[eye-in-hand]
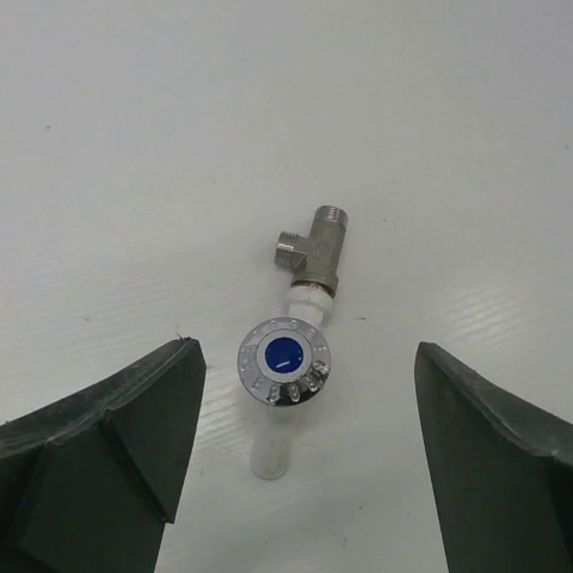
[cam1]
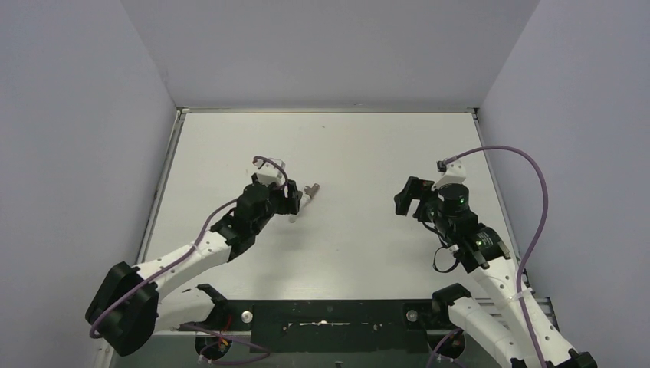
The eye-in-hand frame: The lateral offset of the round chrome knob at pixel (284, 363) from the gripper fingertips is 1.1 cm to the left.
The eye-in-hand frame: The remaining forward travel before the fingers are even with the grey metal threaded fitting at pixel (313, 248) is 12.2 cm.
